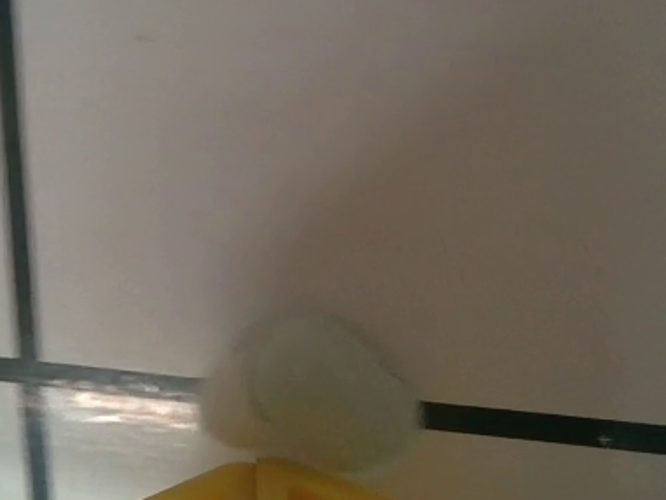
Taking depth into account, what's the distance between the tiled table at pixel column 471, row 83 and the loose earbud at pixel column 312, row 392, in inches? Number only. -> 1.7
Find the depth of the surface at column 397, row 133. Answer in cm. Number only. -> 8.5
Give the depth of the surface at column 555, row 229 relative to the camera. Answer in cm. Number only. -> 8.6
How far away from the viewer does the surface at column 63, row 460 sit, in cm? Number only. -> 10.2
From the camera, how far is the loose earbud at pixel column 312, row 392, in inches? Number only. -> 3.7
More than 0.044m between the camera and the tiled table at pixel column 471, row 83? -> Yes
